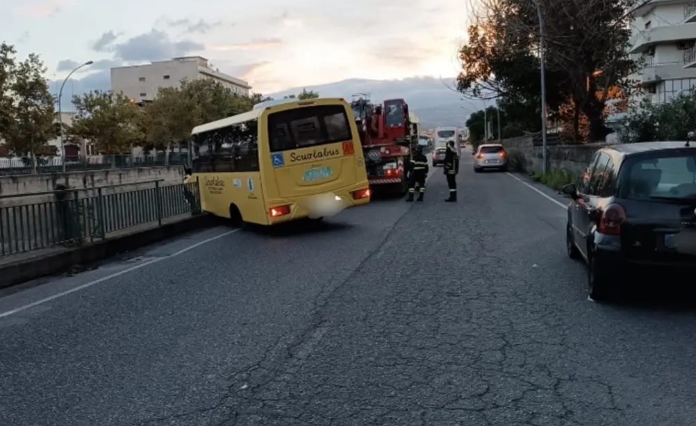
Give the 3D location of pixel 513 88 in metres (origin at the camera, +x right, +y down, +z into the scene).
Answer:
(9.81, -7.37, 40.11)

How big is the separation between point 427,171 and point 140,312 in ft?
47.1

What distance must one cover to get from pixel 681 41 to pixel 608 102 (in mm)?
10822

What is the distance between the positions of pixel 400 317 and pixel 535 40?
94.2 ft

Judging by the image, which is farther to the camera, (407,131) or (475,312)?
(407,131)

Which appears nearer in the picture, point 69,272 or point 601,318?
point 601,318

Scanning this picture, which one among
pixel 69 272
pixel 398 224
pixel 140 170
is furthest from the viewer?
pixel 140 170

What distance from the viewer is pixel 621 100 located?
186 ft

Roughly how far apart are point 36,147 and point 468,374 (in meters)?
52.5

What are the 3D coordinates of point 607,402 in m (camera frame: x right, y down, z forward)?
(1.68, 1.23, 4.44)

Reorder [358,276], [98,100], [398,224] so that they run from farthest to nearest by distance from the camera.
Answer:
1. [98,100]
2. [398,224]
3. [358,276]

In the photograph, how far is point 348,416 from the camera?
4.29m

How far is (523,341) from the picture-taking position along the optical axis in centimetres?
582

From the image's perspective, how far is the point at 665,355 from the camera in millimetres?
5355

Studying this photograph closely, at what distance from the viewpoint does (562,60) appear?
3180 cm

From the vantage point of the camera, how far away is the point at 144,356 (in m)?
5.70

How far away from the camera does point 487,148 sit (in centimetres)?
3916

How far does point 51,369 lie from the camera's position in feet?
18.0

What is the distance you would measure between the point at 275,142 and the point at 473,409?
9.74 metres

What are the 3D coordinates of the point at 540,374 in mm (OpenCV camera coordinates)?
(1405, 1184, 4990)

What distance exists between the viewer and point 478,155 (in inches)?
1572

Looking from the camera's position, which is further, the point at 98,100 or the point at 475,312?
the point at 98,100

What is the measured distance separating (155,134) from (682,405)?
71933 mm
